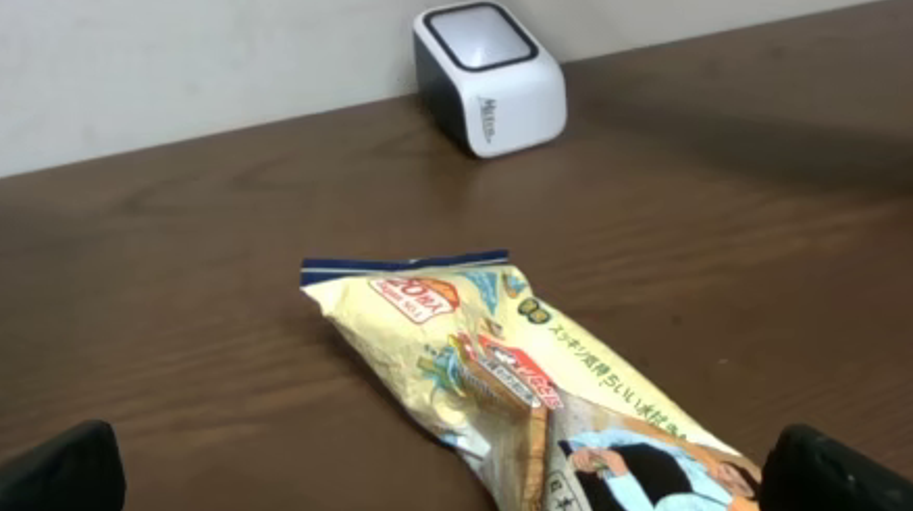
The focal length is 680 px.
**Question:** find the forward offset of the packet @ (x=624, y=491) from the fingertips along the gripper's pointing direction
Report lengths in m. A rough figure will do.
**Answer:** roughly 0.08 m

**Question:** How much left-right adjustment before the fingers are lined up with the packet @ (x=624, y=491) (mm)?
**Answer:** 57 mm right

